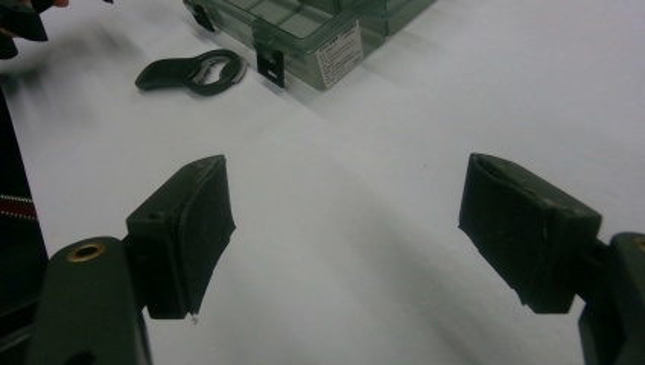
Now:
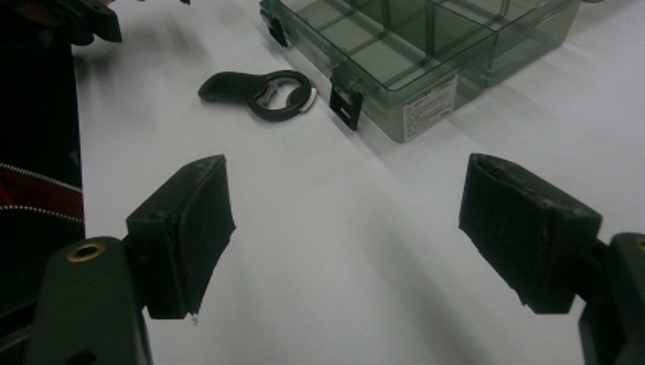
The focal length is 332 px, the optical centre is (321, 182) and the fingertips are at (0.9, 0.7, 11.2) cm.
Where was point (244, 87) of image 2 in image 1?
[178, 69]
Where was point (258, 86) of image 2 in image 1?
[192, 66]
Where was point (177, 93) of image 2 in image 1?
[114, 88]
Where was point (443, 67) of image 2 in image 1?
[343, 15]
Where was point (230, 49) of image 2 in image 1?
[161, 42]
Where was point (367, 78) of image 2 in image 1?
[282, 34]
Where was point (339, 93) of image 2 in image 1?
[263, 55]
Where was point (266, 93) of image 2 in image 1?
[200, 72]
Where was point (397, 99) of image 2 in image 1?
[309, 46]
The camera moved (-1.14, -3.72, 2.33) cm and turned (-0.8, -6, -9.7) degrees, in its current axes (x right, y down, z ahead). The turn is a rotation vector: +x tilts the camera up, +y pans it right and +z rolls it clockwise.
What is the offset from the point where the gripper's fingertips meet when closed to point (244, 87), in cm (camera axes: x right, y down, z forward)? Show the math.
In image 1: (178, 69)
Lens distortion: small
With the camera's turn undone = (178, 69) rotated by (0.8, 6, 9.7) degrees = (237, 49)
Parallax in y = 49 − 87 = -38 px
Pixels from centre = 49 − 182 = -133 px
Depth = (focal length × move down − pixels from centre × move ahead) ÷ parallax = (332 × (-3.72) − (-133) × 2.33) ÷ (-38) = (-1235.04 − (-309.89)) ÷ (-38) = -925.15 ÷ (-38) = 24.3 cm
Right of the camera = (x − centre x) × depth ÷ focal length = (244 − 321) × 24.3 ÷ 332 = -5.6 cm
Down from the camera = (y − centre y) × depth ÷ focal length = (87 − 182) × 24.3 ÷ 332 = -7.0 cm
Offset = (right, down, depth) − fingertips = (-5.6, -7.0, 24.3) − (0.9, 0.7, 11.2) = (-6.5, -7.7, 13.1) cm
Would the fingertips close on that exact spot? no
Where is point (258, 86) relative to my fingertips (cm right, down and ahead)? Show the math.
In image 1: (192, 66)
Lens distortion: small
With the camera's turn undone = (192, 66) rotated by (0.8, 6, 9.7) degrees = (251, 48)
Parallax in y = 48 − 86 = -38 px
Pixels from centre = 48 − 182 = -134 px
Depth = (focal length × move down − pixels from centre × move ahead) ÷ parallax = (332 × (-3.72) − (-134) × 2.33) ÷ (-38) = (-1235.04 − (-312.22)) ÷ (-38) = -922.82 ÷ (-38) = 24.3 cm
Right of the camera = (x − centre x) × depth ÷ focal length = (258 − 321) × 24.3 ÷ 332 = -4.6 cm
Down from the camera = (y − centre y) × depth ÷ focal length = (86 − 182) × 24.3 ÷ 332 = -7.0 cm
Offset = (right, down, depth) − fingertips = (-4.6, -7.0, 24.3) − (0.9, 0.7, 11.2) = (-5.5, -7.7, 13.1) cm
Would the fingertips close on that exact spot? no
